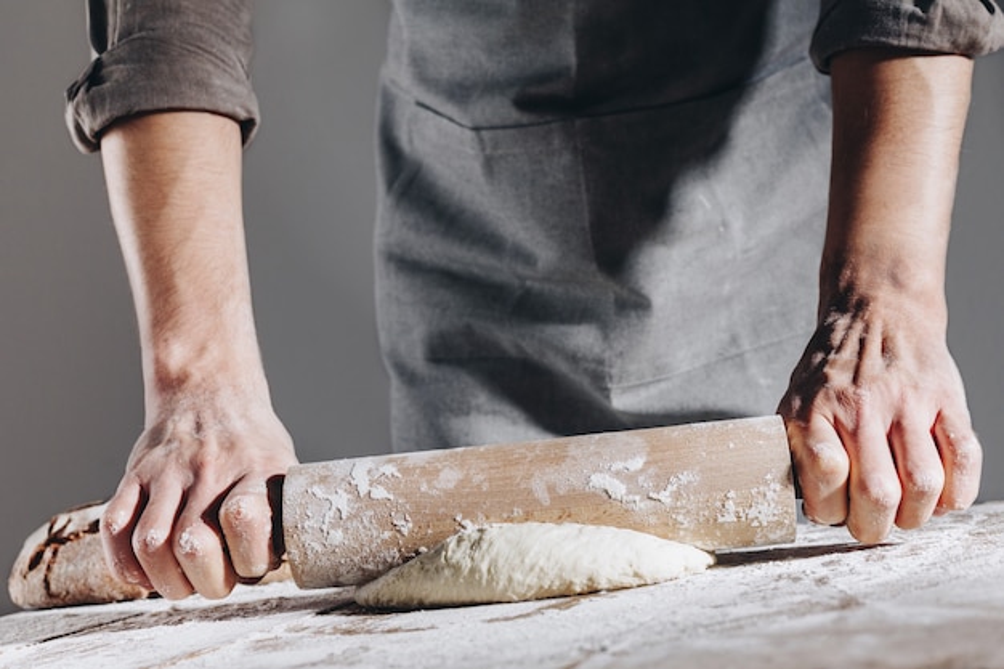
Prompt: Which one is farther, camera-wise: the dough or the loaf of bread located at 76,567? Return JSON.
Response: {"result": "loaf of bread"}

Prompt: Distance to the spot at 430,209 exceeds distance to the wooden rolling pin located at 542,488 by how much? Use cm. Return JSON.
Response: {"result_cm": 38.3}

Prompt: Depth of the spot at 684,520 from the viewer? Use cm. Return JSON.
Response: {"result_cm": 80.5}

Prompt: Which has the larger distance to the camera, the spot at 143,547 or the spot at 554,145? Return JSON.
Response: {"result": "spot at 554,145"}

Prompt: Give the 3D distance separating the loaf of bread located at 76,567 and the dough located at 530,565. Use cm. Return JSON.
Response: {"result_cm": 35.9}

